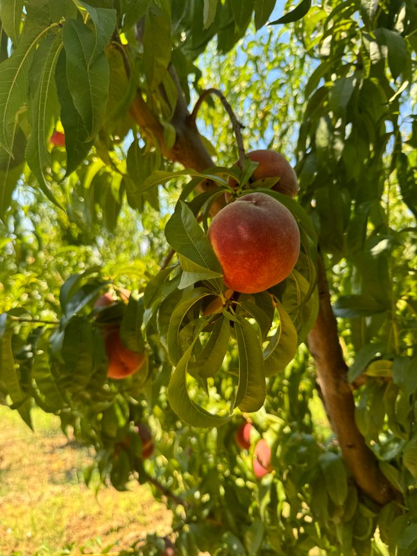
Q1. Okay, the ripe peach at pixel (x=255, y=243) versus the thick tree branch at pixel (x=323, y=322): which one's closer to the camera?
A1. the ripe peach

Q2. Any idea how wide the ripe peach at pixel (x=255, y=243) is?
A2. 74 millimeters

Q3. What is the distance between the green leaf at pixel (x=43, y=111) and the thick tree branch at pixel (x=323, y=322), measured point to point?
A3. 444 millimeters

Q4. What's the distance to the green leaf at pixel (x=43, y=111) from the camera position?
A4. 592 millimeters

